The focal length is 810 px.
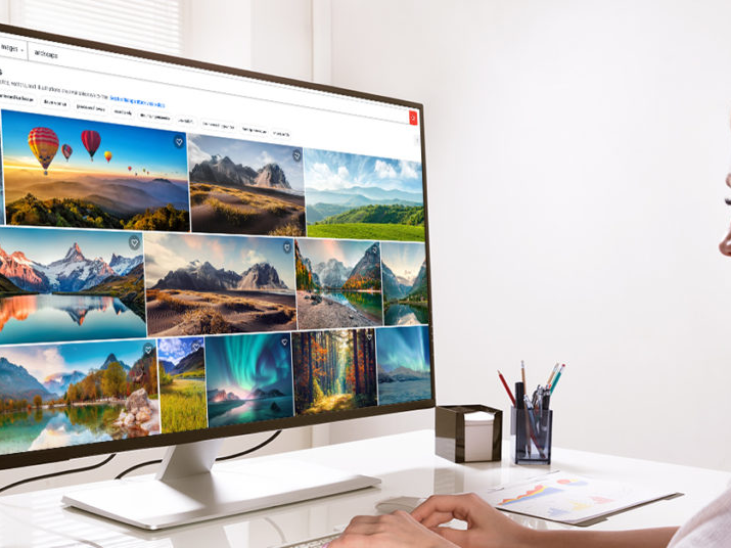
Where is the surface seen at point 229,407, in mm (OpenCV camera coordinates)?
(-175, 173, 1068)

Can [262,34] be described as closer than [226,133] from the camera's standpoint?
No

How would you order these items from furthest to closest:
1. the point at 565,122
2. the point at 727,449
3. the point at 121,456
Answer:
the point at 121,456
the point at 565,122
the point at 727,449

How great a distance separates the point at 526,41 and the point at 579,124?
0.30m

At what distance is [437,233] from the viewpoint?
248cm

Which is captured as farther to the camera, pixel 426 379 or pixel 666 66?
pixel 666 66

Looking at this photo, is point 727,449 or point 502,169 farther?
point 502,169

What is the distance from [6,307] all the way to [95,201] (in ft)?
0.52

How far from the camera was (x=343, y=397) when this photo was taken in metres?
1.18

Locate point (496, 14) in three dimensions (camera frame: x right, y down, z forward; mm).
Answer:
(371, -734, 2284)

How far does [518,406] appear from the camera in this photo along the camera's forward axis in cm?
134

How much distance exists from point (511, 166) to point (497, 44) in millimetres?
352

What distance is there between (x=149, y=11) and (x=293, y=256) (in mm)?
2180

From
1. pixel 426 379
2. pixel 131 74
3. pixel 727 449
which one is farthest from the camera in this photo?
pixel 727 449

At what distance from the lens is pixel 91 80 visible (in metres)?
0.99

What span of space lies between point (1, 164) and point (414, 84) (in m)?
1.78

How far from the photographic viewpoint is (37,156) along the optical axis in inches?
37.3

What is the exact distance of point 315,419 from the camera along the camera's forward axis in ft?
3.74

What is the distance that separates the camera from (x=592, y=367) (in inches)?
80.8

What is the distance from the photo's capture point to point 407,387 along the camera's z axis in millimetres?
1255

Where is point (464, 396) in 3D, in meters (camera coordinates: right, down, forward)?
(0.29, 0.36, 2.39)

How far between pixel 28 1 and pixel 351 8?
105 cm

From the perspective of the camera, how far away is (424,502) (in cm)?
96
